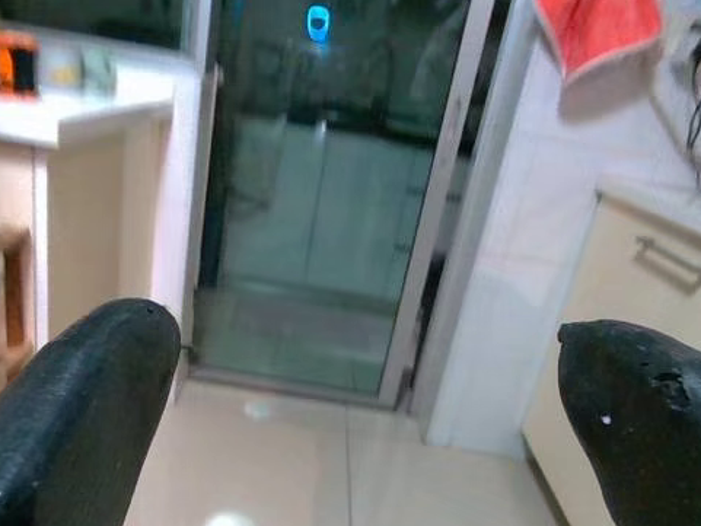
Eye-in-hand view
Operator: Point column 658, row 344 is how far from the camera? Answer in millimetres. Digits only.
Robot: 84
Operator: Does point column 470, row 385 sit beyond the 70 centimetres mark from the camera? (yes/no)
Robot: Yes
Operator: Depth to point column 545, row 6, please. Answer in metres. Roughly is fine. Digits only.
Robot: 1.10
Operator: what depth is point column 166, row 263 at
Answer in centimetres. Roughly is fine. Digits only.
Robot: 129
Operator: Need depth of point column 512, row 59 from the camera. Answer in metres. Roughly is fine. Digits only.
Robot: 1.22
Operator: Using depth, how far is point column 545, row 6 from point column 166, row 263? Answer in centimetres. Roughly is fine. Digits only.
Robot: 91
